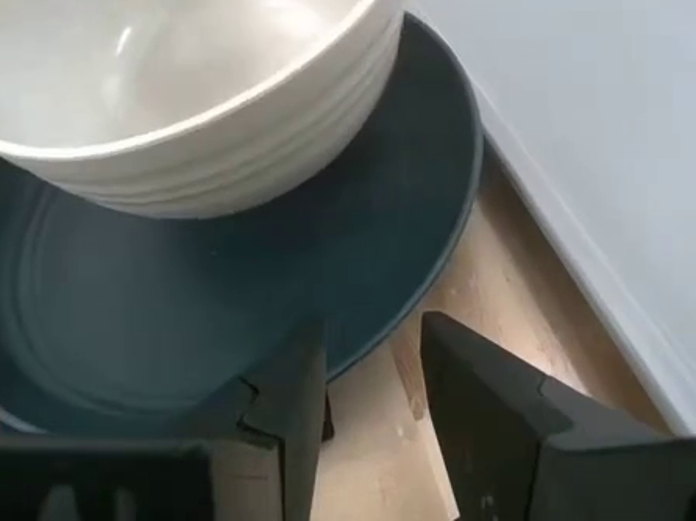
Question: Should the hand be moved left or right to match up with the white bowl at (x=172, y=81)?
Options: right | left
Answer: left

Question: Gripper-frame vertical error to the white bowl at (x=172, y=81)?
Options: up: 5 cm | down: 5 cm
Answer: up: 5 cm

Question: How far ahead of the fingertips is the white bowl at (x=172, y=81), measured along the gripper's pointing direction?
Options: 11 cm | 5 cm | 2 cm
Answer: 11 cm

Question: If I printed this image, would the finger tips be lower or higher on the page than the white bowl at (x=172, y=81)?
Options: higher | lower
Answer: lower

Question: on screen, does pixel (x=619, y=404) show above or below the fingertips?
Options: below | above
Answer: below

